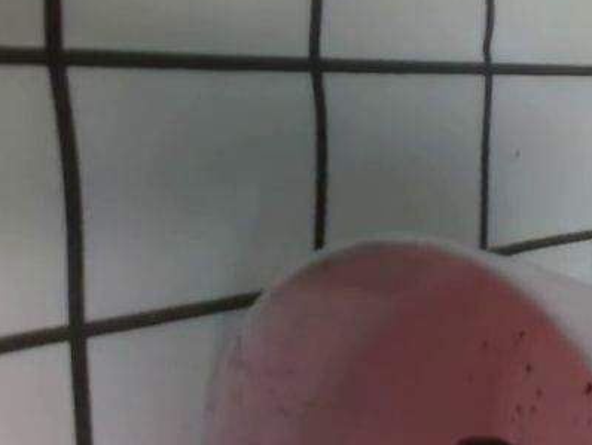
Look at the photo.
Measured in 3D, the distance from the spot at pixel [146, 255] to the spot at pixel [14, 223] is 2.6 cm.
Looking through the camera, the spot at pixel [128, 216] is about 17.0 cm away.
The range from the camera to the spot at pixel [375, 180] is 21.2 cm.
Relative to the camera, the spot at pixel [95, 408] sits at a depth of 16.8 cm.
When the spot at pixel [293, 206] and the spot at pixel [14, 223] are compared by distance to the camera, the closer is the spot at pixel [14, 223].
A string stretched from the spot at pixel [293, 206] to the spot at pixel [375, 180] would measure 2.6 cm.
